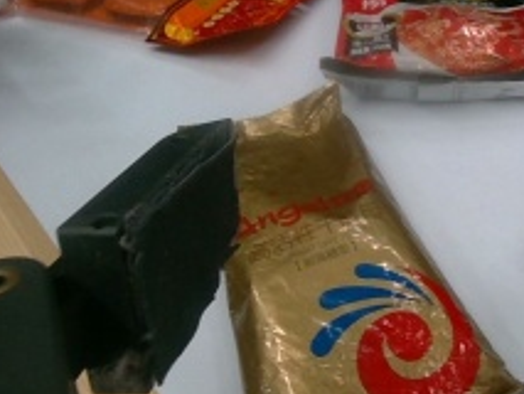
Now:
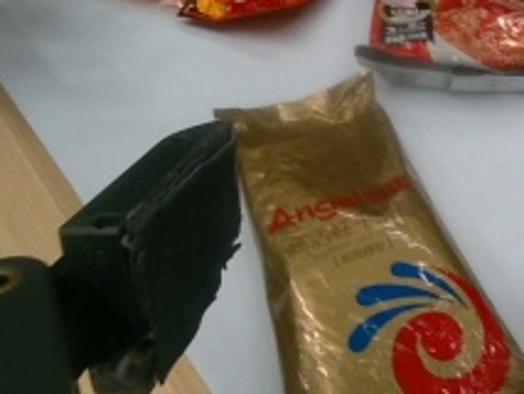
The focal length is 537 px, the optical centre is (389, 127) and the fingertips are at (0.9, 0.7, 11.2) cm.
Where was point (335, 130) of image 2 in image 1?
[302, 142]
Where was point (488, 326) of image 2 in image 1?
[457, 324]
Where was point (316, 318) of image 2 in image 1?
[277, 324]
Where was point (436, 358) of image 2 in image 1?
[403, 358]
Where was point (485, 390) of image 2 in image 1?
[456, 389]
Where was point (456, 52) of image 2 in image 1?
[420, 61]
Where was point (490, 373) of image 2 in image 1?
[460, 371]
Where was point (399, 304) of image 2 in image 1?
[364, 305]
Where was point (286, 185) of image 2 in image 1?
[249, 195]
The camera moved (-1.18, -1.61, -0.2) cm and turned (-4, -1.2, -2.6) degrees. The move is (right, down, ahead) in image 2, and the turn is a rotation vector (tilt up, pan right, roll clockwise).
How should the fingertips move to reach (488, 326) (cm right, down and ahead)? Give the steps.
Match in image 1: (457, 324)
Lens distortion: small
Corrected for the turn = (457, 324) rotated by (4, 1.2, 2.6) degrees = (459, 286)
Disparity in y = 286 − 326 = -40 px
Pixels from centre = 286 − 127 = 159 px
Depth = (focal length × move down − pixels from centre × move ahead) / disparity = (537 × (-1.61) − 159 × (-0.2)) / (-40) = (-864.57 − (-31.8)) / (-40) = -832.77 / (-40) = 20.8 cm
Right of the camera = (x − centre x) × depth / focal length = (488 − 389) × 20.8 / 537 = 3.8 cm
Down from the camera = (y − centre y) × depth / focal length = (326 − 127) × 20.8 / 537 = 7.7 cm
Offset = (right, down, depth) − fingertips = (3.8, 7.7, 20.8) − (0.9, 0.7, 11.2) = (2.9, 7.0, 9.6) cm
Between the fingers? no
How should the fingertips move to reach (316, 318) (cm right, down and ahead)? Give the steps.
Match in image 1: (277, 324)
Lens distortion: small
Corrected for the turn = (277, 324) rotated by (4, 1.2, 2.6) degrees = (283, 277)
Disparity in y = 277 − 318 = -41 px
Pixels from centre = 277 − 127 = 150 px
Depth = (focal length × move down − pixels from centre × move ahead) / disparity = (537 × (-1.61) − 150 × (-0.2)) / (-41) = (-864.57 − (-30)) / (-41) = -834.57 / (-41) = 20.4 cm
Right of the camera = (x − centre x) × depth / focal length = (316 − 389) × 20.4 / 537 = -2.8 cm
Down from the camera = (y − centre y) × depth / focal length = (318 − 127) × 20.4 / 537 = 7.3 cm
Offset = (right, down, depth) − fingertips = (-2.8, 7.3, 20.4) − (0.9, 0.7, 11.2) = (-3.7, 6.6, 9.2) cm
Between the fingers? no
